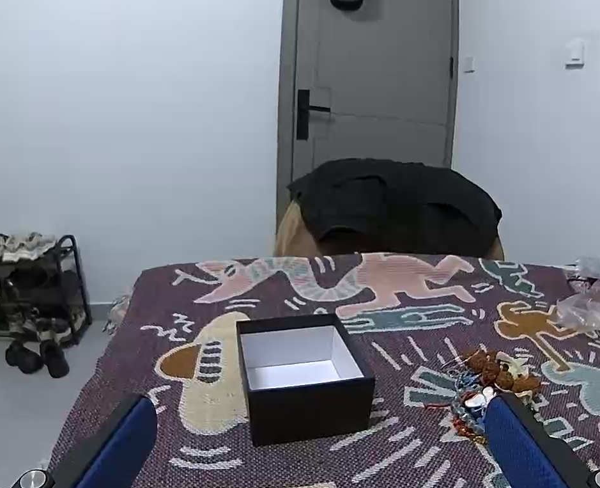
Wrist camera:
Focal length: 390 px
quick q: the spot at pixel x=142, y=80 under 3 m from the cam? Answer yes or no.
yes

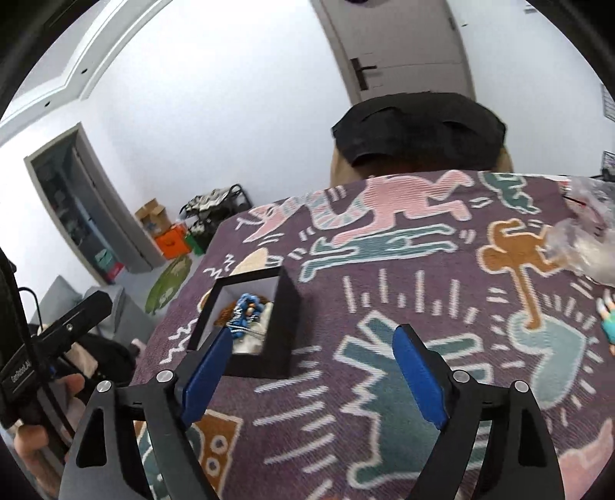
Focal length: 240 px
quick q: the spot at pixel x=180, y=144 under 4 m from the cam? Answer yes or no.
yes

